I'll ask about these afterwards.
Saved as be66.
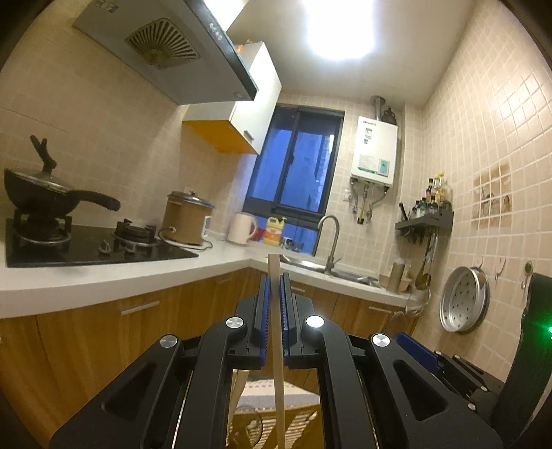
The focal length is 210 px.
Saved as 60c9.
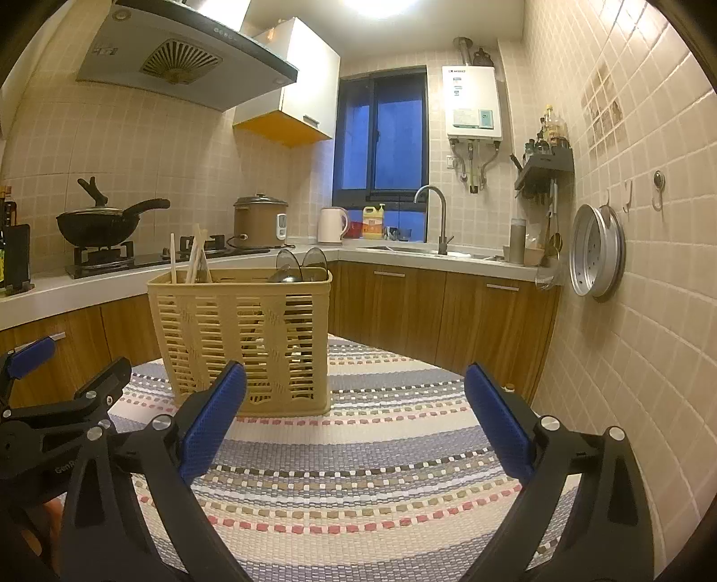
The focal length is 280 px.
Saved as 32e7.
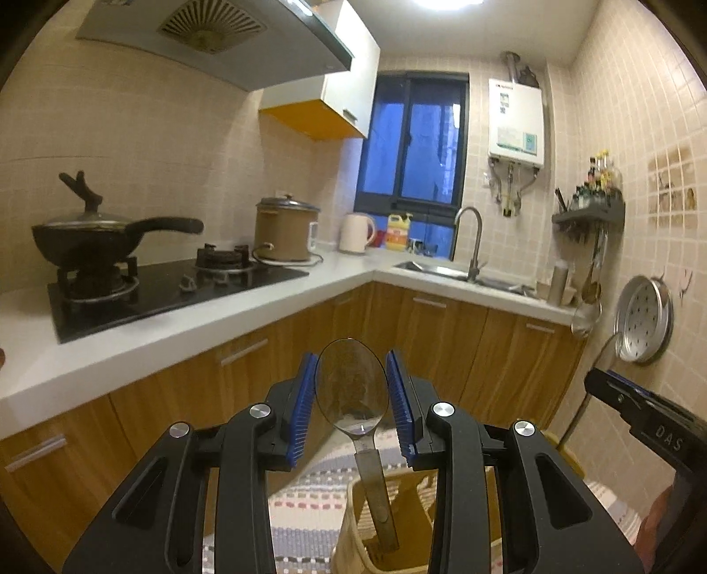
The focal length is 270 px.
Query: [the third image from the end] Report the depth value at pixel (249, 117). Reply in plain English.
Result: 1.23 m.
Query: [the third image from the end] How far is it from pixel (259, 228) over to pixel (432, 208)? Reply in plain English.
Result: Around 1.34 m.
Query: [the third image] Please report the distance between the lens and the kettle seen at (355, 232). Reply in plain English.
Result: Looks like 1.53 m.
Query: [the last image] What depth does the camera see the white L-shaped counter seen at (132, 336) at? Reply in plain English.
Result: Looks like 0.30 m.
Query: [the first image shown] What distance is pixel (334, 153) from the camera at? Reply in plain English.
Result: 1.70 m, roughly.
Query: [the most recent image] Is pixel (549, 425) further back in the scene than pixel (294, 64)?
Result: Yes.
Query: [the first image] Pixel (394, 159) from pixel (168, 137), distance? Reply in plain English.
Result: ~1.60 m
